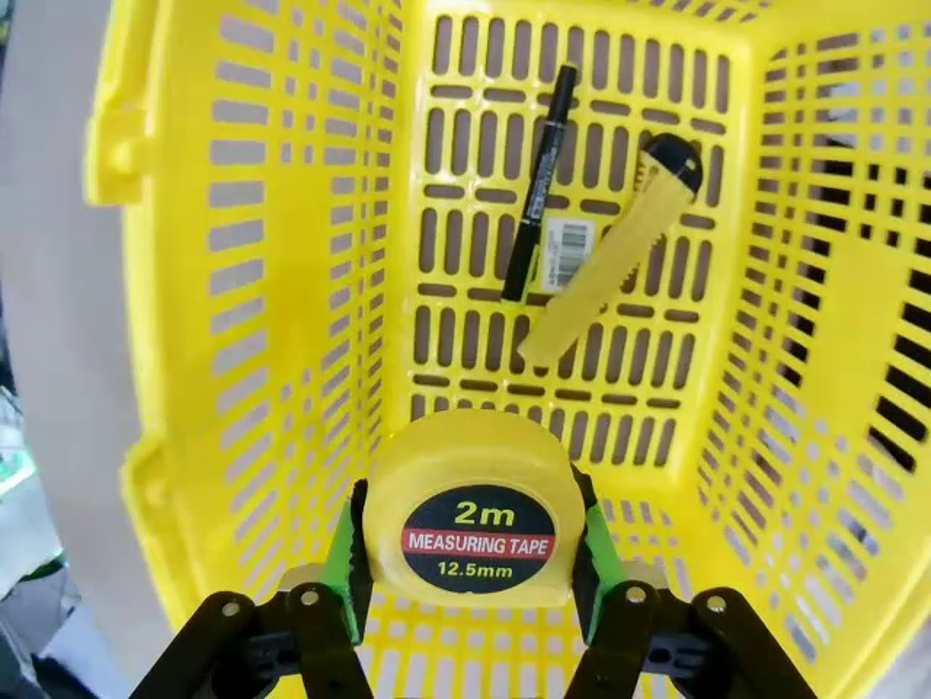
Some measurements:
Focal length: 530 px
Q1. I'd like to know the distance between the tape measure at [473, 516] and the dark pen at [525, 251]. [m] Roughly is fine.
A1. 0.18 metres

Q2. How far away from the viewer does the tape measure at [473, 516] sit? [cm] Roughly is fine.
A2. 12 centimetres

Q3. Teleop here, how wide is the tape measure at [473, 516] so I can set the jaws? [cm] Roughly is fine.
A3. 5 centimetres

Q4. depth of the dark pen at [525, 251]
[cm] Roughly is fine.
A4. 27 centimetres

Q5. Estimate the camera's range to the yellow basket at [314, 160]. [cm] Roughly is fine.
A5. 18 centimetres

